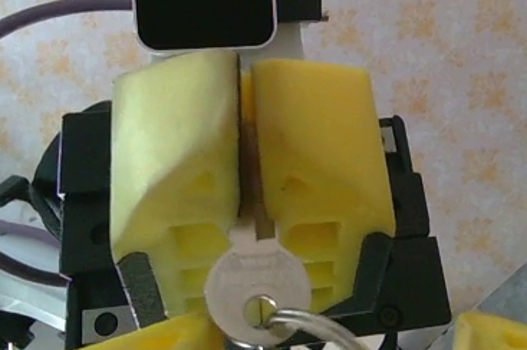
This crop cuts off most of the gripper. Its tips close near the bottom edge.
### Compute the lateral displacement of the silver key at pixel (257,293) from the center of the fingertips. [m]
Something like 0.014 m left.

